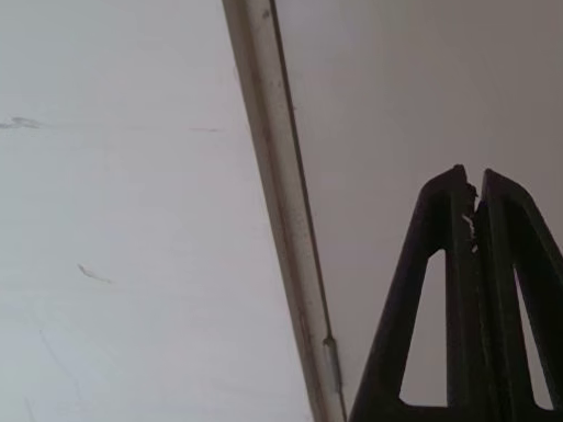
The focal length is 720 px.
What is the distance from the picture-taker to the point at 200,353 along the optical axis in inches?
36.17

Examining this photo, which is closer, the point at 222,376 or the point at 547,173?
the point at 547,173

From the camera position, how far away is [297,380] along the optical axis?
2.995 ft

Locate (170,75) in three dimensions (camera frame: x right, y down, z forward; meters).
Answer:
(-0.092, -0.119, 0.660)

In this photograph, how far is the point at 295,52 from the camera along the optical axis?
0.65m

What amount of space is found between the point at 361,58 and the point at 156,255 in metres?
0.33

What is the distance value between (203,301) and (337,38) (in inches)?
14.44

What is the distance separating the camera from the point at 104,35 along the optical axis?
65.2 centimetres

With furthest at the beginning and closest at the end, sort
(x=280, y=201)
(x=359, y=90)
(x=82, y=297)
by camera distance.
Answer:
(x=82, y=297)
(x=280, y=201)
(x=359, y=90)

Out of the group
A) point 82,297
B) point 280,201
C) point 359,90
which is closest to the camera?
point 359,90

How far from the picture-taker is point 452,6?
0.58m

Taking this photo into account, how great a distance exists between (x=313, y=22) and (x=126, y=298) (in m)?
0.42

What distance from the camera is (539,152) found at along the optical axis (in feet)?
2.11

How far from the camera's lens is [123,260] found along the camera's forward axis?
32.88 inches

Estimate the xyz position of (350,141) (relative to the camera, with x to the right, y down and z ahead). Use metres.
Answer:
(0.069, -0.067, 0.693)

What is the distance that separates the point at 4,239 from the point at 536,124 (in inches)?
23.21

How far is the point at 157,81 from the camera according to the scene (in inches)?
26.32

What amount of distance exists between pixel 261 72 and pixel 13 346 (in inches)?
21.84

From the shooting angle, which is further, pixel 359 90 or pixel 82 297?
pixel 82 297

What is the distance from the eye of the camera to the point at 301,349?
878 millimetres

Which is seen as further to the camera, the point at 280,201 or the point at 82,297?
the point at 82,297

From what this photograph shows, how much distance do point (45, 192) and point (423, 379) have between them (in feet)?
1.56

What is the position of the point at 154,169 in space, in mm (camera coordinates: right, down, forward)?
(-119, -41, 738)
